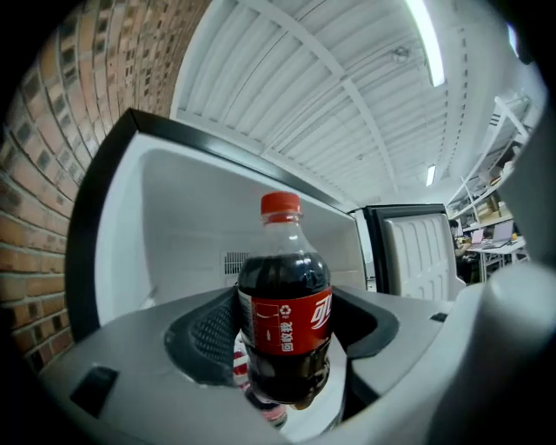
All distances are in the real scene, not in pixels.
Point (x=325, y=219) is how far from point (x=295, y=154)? From point (x=295, y=154) to point (x=325, y=219) it is 216.4 centimetres.
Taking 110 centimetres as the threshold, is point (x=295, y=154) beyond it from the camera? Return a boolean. true
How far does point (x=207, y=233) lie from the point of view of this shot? Point (x=207, y=233) appears at a camera distance of 22.3 centimetres.
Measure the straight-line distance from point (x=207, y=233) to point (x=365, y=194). The direct distance between point (x=207, y=233) and point (x=365, y=194) works out to 454.8 centimetres.
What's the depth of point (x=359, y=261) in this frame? Along the camera's viewing axis, point (x=359, y=261) is 26.8 centimetres out.
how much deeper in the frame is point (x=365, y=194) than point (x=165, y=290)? Depth-wise, point (x=365, y=194) exceeds point (x=165, y=290) by 349.6 centimetres.
